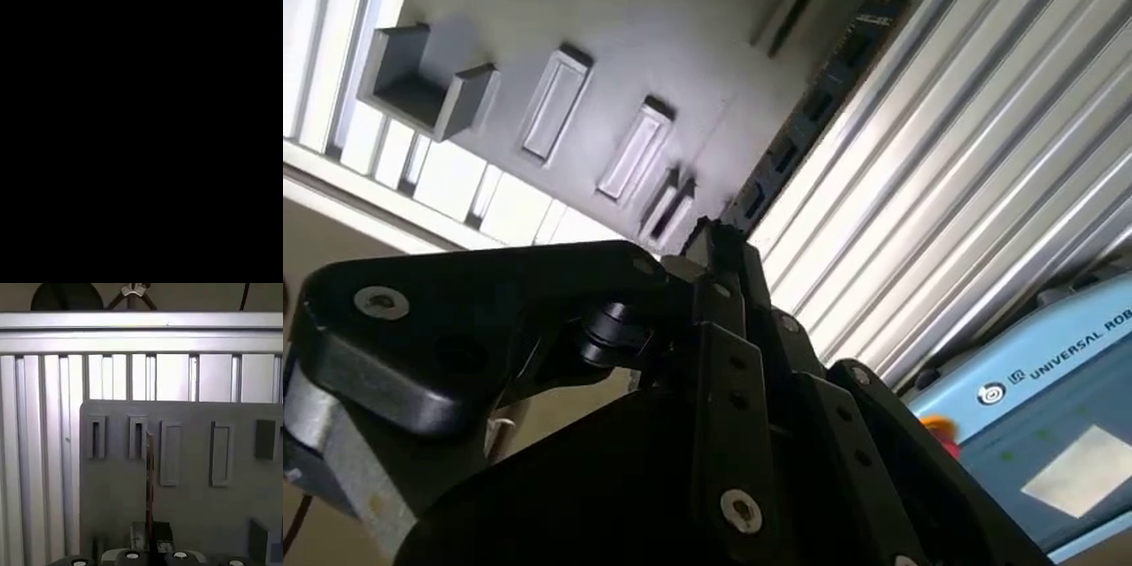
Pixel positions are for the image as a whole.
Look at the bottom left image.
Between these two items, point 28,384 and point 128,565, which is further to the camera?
point 28,384

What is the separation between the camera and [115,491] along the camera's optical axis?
0.295 metres

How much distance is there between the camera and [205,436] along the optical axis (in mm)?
299

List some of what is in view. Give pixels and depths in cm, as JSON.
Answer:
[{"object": "grey plate", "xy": [207, 513], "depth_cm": 30.2}]

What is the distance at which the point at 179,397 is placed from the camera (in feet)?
0.998

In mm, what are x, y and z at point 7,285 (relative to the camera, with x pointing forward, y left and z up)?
(1053, 428, 445)

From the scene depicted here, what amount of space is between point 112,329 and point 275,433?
16.5 centimetres

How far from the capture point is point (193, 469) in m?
0.299

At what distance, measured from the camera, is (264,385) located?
0.310m

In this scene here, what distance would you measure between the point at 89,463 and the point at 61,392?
70 mm

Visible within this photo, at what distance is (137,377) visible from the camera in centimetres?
30.2

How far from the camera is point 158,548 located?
127mm

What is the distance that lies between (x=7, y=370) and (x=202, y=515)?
0.733 ft

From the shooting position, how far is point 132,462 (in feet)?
0.965

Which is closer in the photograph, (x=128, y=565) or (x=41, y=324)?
(x=128, y=565)

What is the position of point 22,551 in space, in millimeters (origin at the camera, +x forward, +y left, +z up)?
(298, 114, -122)

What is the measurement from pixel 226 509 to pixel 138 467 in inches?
3.60
